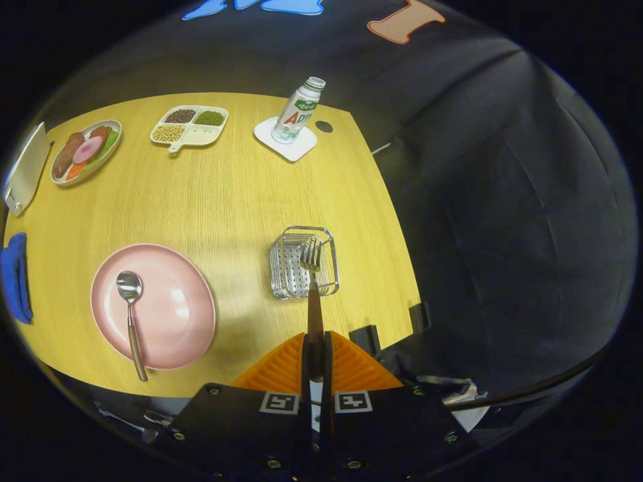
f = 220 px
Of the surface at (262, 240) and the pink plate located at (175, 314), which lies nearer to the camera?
The pink plate located at (175, 314).
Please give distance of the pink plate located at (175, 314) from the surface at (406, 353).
Approx. 50.4 inches.
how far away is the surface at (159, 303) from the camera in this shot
Approx. 9.1 inches.
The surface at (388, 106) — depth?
Approx. 23.8 inches.
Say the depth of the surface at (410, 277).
Approx. 19.6 inches.
